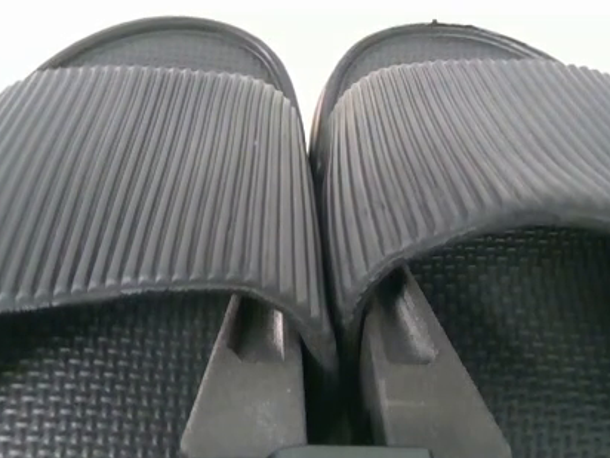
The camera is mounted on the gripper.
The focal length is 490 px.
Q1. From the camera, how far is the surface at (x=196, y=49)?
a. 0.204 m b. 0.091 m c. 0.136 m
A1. c

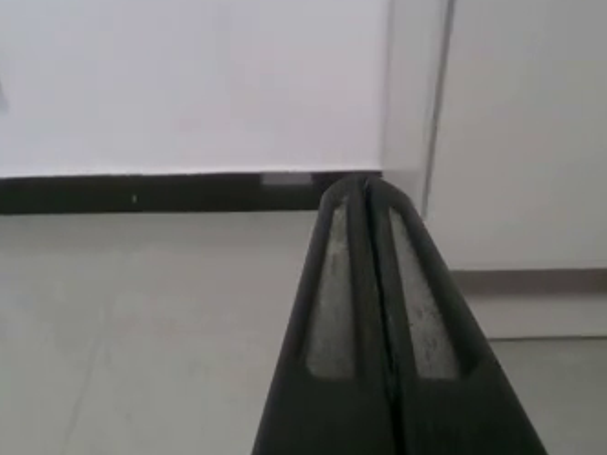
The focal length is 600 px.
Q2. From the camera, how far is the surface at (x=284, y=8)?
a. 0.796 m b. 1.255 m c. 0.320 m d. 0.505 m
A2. a

